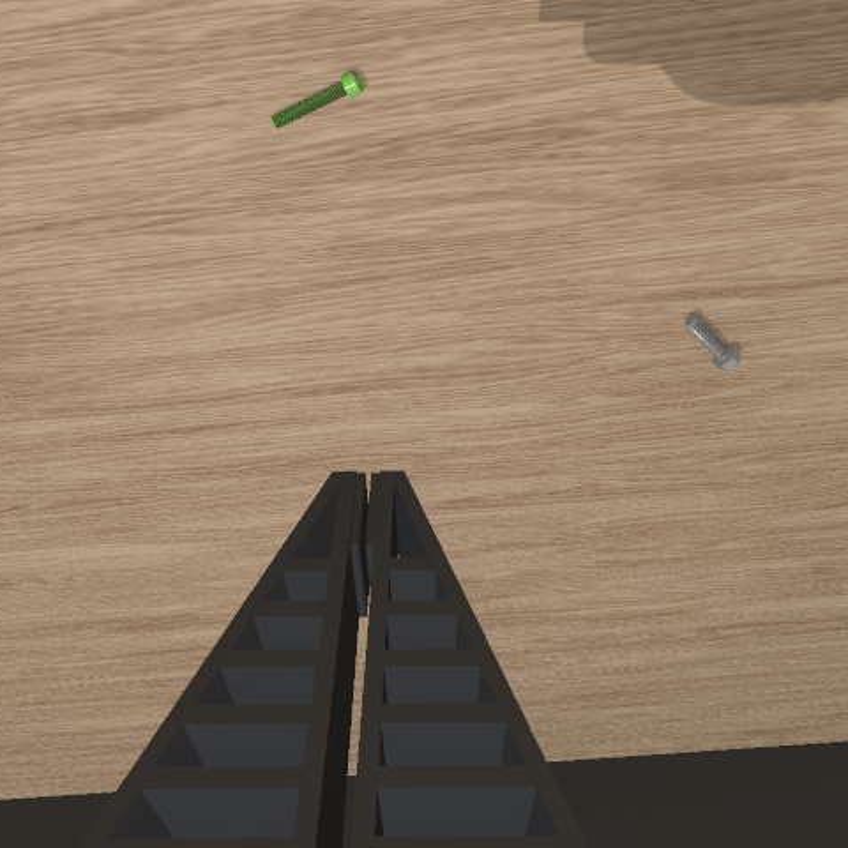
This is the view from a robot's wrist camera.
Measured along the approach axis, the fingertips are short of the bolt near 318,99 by 0.242 m.
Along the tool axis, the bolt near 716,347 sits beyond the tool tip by 0.242 m.
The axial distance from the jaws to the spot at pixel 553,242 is 0.250 m.
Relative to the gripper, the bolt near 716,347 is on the right.
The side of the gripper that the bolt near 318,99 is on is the left.
